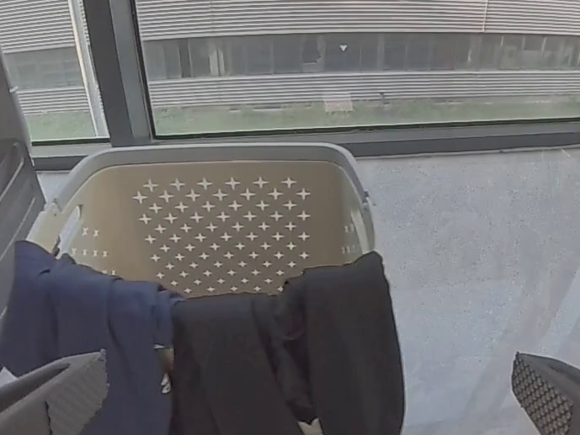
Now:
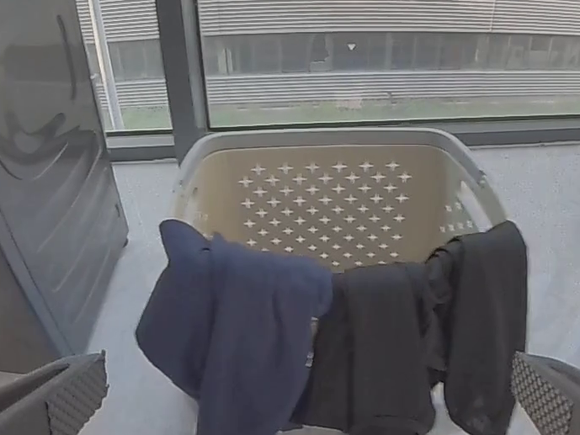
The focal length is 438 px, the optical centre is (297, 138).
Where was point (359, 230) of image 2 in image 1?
[264, 247]
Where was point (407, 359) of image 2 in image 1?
[263, 394]
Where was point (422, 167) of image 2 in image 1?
[321, 183]
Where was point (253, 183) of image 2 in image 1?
[147, 199]
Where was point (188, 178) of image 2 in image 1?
[68, 195]
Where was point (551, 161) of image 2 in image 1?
[509, 168]
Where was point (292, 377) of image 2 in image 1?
[150, 403]
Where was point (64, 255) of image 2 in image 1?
out of view
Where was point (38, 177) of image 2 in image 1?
out of view
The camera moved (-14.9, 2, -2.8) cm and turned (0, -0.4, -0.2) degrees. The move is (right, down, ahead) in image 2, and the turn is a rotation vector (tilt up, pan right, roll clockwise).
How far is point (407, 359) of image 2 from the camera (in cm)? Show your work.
Match in image 1: (263, 394)
Lens distortion: too large to triangulate
Depth ≈ 42.1 cm
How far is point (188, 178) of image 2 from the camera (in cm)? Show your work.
Match in image 1: (68, 195)
Lens distortion: too large to triangulate
Depth ≈ 54.1 cm
